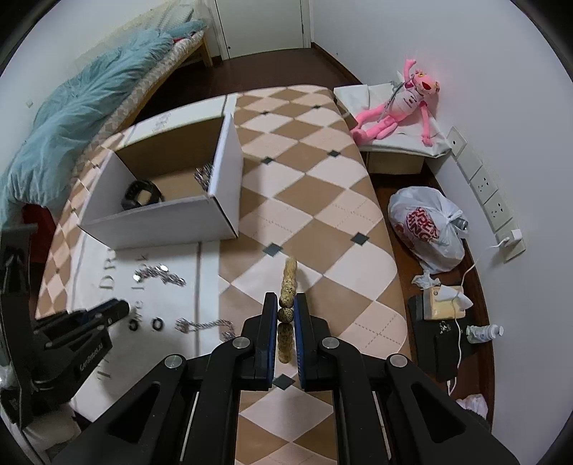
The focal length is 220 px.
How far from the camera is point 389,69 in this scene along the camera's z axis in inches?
27.24

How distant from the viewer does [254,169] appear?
0.255 meters

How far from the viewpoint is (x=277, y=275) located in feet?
0.645

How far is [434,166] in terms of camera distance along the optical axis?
655mm

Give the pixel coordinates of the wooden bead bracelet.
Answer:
(288, 283)

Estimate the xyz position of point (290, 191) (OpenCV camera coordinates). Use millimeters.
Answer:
(6, -56, 235)

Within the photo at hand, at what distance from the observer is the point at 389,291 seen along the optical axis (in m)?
0.180

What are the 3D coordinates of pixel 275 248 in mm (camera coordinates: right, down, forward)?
(-9, 5, 208)

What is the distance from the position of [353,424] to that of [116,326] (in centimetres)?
25.8

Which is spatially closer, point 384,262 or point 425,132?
point 384,262

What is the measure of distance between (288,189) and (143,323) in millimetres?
214

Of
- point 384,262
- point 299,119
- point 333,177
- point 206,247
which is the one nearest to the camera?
point 384,262

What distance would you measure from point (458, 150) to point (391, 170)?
262 millimetres

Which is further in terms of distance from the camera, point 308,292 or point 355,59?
point 355,59

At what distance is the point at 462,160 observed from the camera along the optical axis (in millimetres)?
489

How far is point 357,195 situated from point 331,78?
1.514 m

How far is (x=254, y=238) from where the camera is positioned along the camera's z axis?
0.705 ft

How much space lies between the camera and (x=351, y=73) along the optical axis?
3.621ft
